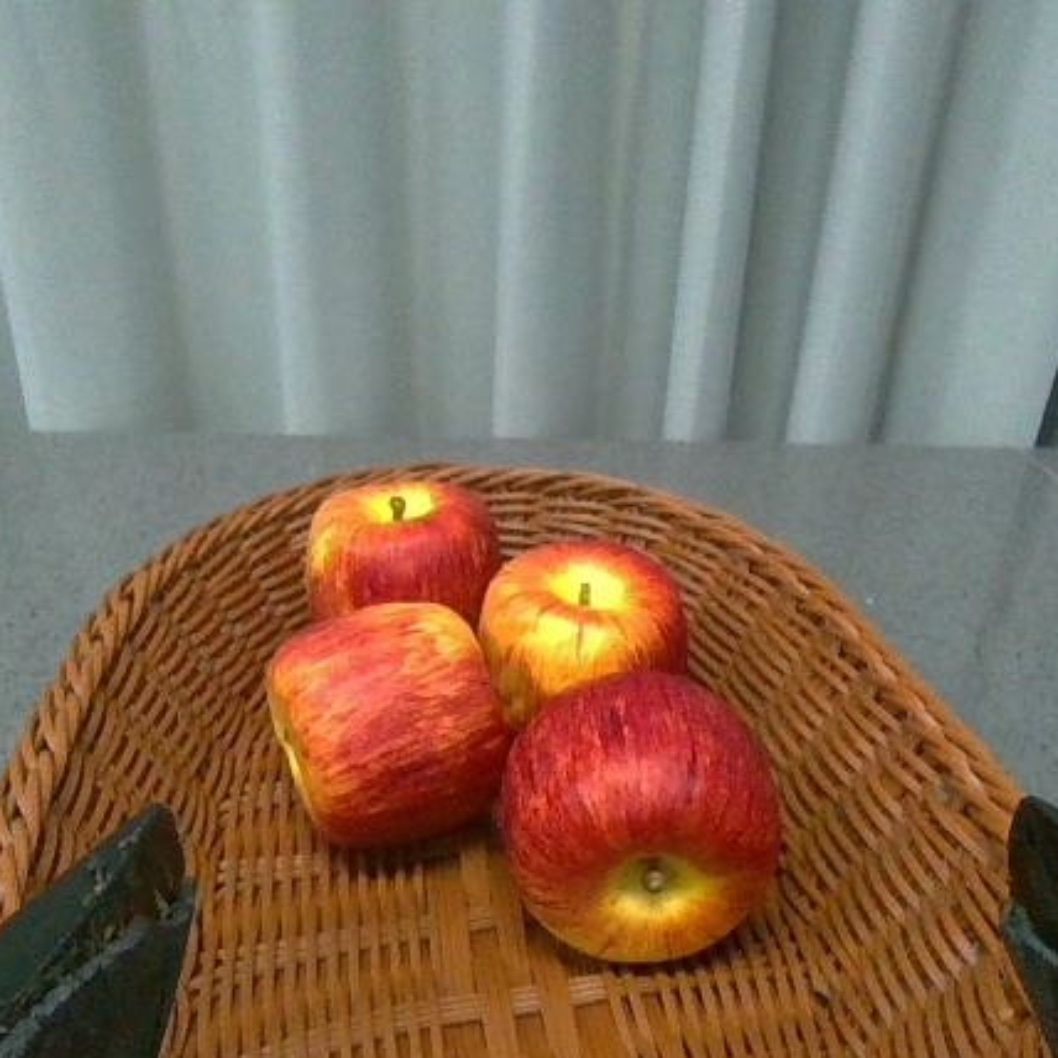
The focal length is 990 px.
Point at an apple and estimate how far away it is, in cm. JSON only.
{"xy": [641, 809], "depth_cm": 22.1}
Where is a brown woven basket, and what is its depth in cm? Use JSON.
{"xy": [381, 1027], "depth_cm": 24.1}
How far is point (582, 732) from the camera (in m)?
0.235
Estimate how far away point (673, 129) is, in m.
0.562
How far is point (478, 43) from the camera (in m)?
0.538
